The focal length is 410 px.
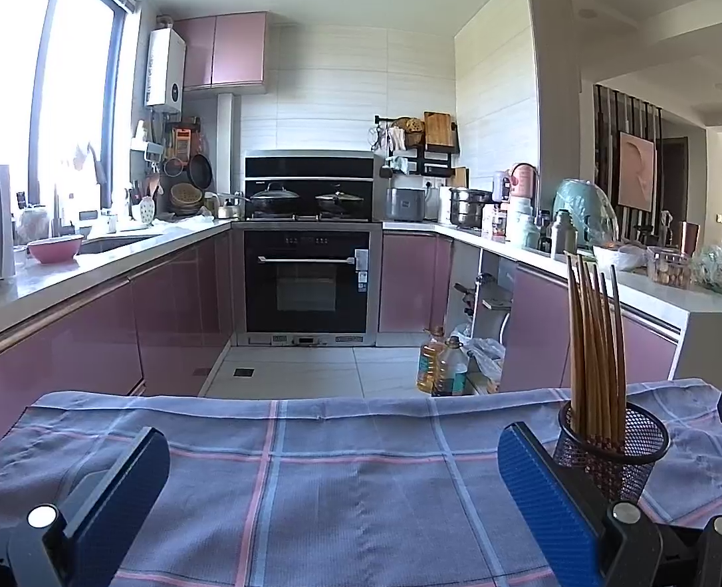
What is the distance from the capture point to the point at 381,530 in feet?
0.881

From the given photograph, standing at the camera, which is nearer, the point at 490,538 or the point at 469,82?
the point at 490,538

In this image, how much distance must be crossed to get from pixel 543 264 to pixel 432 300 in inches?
54.72

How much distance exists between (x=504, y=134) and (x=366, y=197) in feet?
3.442

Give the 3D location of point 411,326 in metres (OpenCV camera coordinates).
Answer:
(0.325, 0.208, 2.636)

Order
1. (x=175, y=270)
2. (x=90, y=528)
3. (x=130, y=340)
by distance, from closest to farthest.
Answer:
(x=90, y=528), (x=130, y=340), (x=175, y=270)

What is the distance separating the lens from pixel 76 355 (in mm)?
717

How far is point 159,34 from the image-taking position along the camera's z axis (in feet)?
6.428

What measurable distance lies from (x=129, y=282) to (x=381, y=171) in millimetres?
2175

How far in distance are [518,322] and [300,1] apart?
237.8 cm

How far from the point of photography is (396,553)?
0.246 m

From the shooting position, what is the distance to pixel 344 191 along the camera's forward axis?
2.727 metres

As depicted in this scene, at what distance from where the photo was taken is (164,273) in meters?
1.325

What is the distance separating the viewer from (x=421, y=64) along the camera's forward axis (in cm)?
276.3

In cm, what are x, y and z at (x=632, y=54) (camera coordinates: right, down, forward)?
(210.9, -184.7, 221.3)

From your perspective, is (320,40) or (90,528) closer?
(90,528)

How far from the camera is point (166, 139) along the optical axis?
240.4 centimetres

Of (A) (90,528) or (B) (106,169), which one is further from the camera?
(B) (106,169)

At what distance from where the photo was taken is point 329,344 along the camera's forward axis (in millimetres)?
2602

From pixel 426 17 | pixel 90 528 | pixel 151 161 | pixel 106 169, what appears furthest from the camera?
pixel 426 17

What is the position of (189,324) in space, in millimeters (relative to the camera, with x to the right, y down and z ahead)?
(-729, 126, 1633)

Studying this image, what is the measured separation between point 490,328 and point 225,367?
1.443m

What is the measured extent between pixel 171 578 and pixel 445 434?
29.6 centimetres
